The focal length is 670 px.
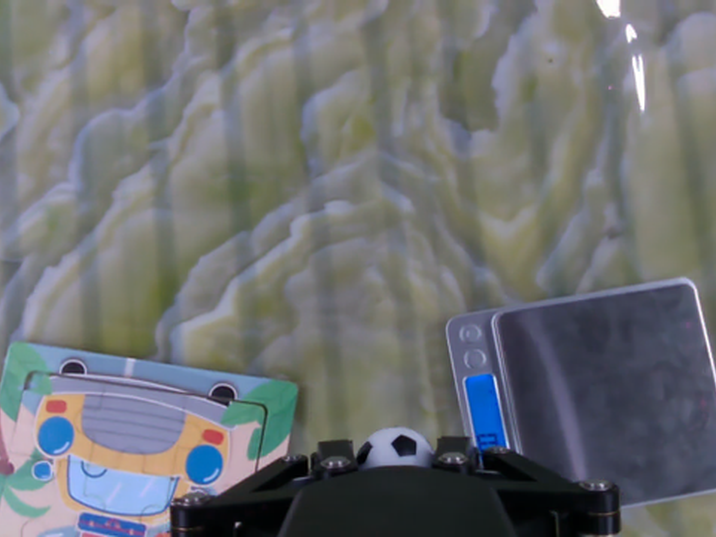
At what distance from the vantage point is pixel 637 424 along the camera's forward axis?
315 millimetres

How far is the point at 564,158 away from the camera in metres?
0.349

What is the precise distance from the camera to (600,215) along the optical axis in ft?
1.130

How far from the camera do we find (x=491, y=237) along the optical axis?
347 millimetres

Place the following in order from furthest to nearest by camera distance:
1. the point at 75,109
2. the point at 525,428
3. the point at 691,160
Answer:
the point at 75,109 → the point at 691,160 → the point at 525,428

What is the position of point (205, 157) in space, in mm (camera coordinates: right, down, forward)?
(-80, -58, 361)

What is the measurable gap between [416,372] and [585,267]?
102mm

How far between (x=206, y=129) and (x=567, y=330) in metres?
0.213

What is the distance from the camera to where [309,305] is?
347mm

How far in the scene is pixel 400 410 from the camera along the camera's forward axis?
0.338 metres

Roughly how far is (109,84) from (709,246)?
1.066 ft

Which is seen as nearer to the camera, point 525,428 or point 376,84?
point 525,428

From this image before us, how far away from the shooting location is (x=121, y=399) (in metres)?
0.341

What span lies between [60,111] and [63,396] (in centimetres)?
14.8

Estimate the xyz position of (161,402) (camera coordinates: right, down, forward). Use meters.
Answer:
(-0.097, 0.066, 0.339)

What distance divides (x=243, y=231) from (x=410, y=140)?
0.100 metres

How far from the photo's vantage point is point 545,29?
35.8 centimetres

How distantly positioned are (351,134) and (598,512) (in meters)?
0.263

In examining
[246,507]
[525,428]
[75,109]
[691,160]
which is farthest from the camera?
[75,109]

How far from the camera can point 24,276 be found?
0.358 meters

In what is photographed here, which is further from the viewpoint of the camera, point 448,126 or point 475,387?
point 448,126

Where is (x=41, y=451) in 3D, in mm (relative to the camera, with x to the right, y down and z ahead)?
(-154, 89, 339)
